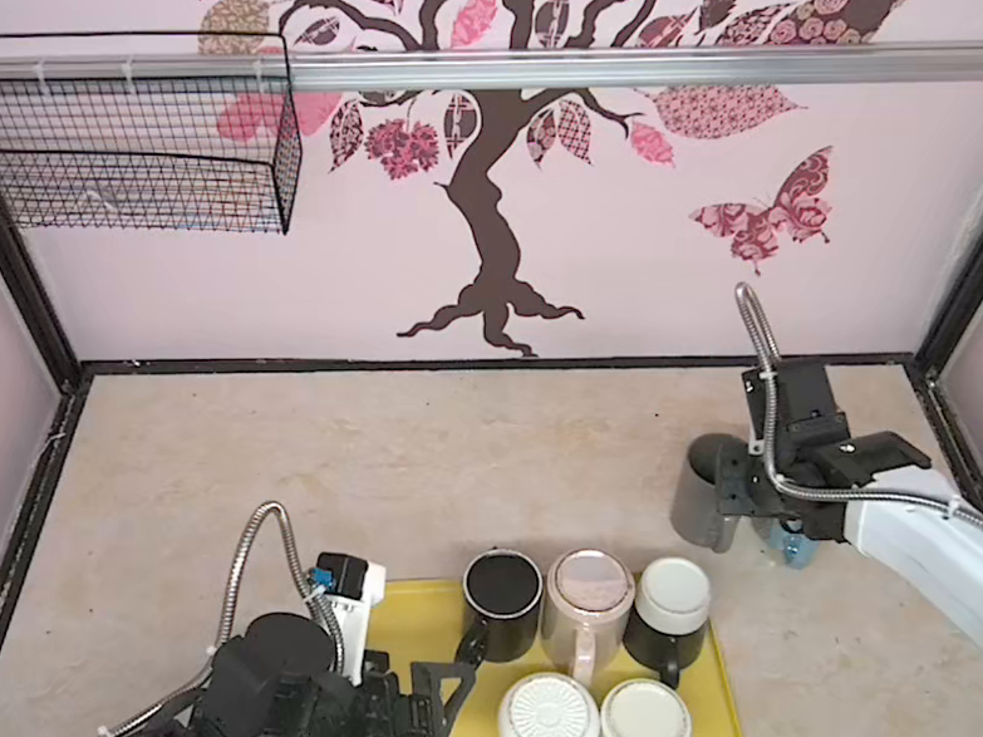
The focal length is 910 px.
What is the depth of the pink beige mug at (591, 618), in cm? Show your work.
Real size: about 13.8 cm
Edge pixels: (591, 546), (591, 689)
Size in the image = 689 - 546 = 143 px
Depth = focal length * real size / size in the image = 910 * 13.8 / 143 = 87.8 cm
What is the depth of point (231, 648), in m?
0.546
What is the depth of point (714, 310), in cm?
122.4
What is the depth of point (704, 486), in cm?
96.9
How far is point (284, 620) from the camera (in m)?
0.584
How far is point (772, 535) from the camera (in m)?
1.034
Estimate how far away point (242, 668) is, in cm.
53.7
